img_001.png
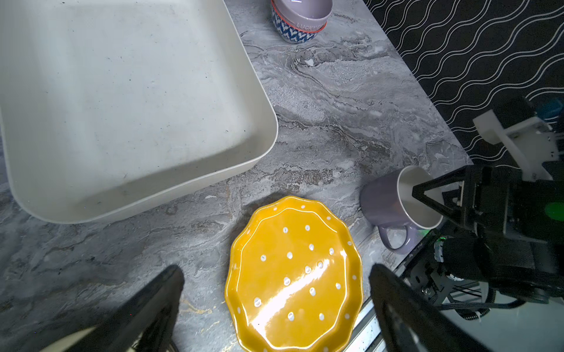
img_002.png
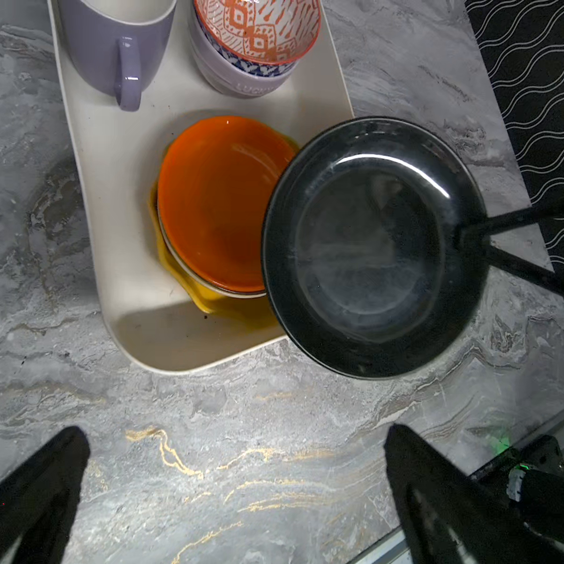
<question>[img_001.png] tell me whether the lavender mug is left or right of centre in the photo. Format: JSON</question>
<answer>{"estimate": "right"}</answer>
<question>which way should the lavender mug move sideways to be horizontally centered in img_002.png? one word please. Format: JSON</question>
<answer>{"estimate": "right"}</answer>
